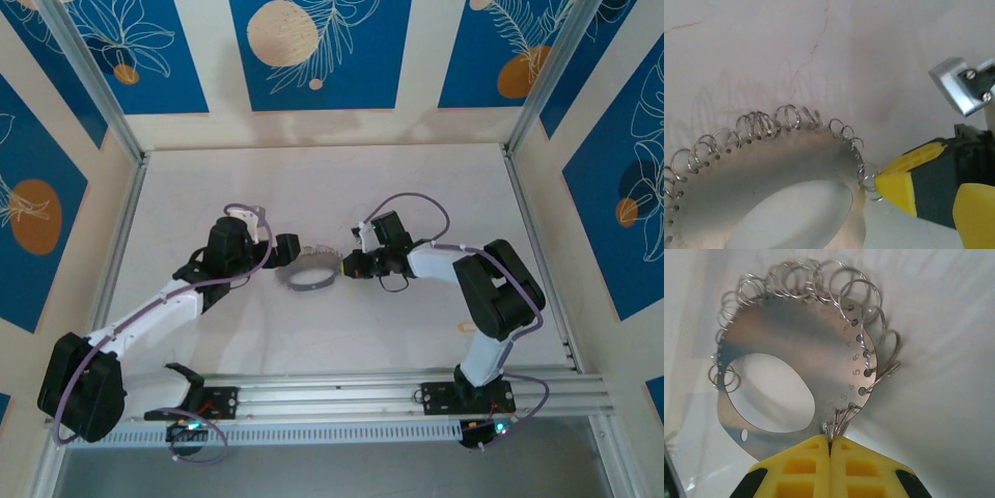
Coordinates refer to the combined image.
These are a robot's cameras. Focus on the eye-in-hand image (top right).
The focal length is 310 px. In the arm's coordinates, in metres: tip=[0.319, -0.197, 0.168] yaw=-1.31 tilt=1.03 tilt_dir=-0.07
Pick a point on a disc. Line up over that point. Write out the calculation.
Disc: at (779, 168)
Spot straight below the gripper: (696, 229)
Gap right in the picture ≈ 0.062 m
Gap up in the picture ≈ 0.049 m
Picture right, in the arm's axes = (cos(yaw), sin(yaw)) = (cos(-1.31), sin(-1.31)) = (0.258, -0.966)
Picture up, in the arm's axes = (-sin(yaw), cos(yaw)) = (0.966, 0.258)
Move = gap right × picture right + gap up × picture up = 0.062 × (0.258, -0.966) + 0.049 × (0.966, 0.258) = (0.063, -0.047) m
New position = tip + move = (0.319, -0.197) + (0.063, -0.047) = (0.382, -0.244) m
Distance to move = √(0.063² + (-0.047)²) = 0.079 m
Lined up before the move (within 0.02 m)? 0.079 ≥ 0.02, so no
